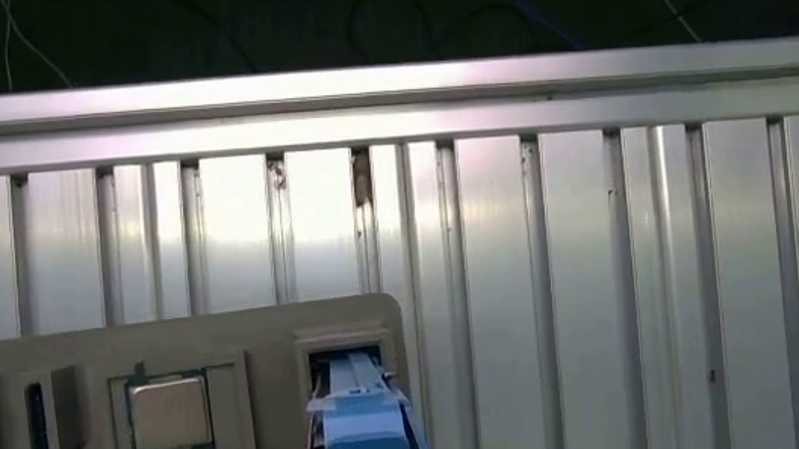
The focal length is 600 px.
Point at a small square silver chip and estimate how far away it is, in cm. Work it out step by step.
Location: (171, 414)
Opposite edges: (130, 421), (207, 410)
Size in pixels = √((207 − 130)² + (421 − 410)²) = 78 px
Real size ≈ 3.2 cm
Distance from the camera = focal length × real size ÷ size in pixels = 600 × 3.2 ÷ 78 = 24.6 cm
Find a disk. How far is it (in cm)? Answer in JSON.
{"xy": [366, 427], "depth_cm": 11.9}
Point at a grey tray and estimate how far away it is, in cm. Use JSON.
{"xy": [11, 375], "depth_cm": 26.7}
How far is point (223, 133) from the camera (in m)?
0.28
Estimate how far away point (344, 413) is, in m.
0.12
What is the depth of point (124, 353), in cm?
26.8
